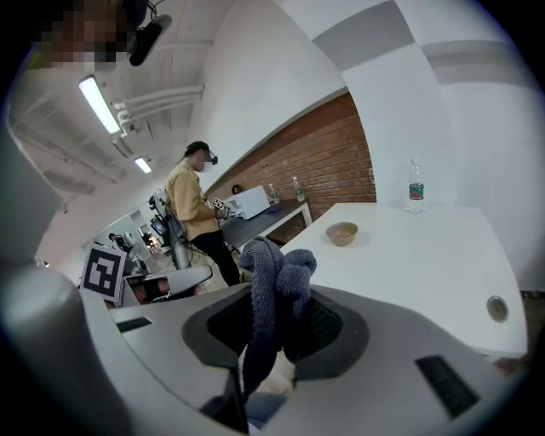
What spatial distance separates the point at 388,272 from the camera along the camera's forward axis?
0.811 ft

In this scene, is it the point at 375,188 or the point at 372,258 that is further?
the point at 375,188

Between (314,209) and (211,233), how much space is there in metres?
0.91

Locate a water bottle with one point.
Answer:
(415, 193)

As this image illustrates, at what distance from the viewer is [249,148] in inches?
48.52

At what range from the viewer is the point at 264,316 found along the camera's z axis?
2.76 inches

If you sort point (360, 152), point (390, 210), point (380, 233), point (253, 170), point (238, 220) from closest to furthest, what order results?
point (380, 233), point (390, 210), point (360, 152), point (238, 220), point (253, 170)

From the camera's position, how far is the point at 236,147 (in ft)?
4.61

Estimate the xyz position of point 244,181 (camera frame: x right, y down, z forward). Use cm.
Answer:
(-47.1, -56.6, 190.3)

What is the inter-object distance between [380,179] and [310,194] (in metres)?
0.64

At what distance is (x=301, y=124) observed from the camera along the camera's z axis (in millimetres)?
856

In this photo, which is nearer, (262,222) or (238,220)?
(262,222)

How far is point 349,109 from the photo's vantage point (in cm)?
57.3

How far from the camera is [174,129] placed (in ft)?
7.54

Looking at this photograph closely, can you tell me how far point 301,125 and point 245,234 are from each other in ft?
3.06

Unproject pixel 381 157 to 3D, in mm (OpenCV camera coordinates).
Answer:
(499, -289, 467)

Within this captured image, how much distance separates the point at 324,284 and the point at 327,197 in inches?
33.06

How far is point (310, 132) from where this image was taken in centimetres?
84.0
